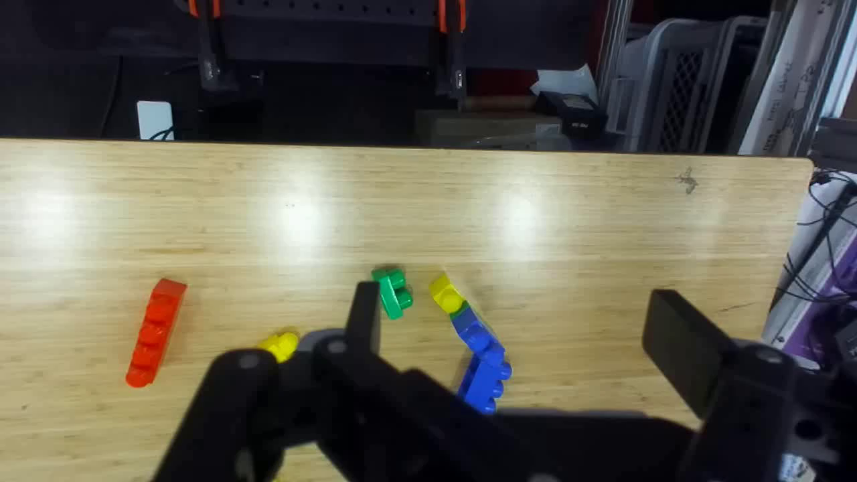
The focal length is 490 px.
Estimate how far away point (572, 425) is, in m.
0.09
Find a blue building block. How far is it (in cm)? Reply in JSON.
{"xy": [480, 389], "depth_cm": 71.6}
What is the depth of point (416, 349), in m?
0.71
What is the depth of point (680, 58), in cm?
140.5
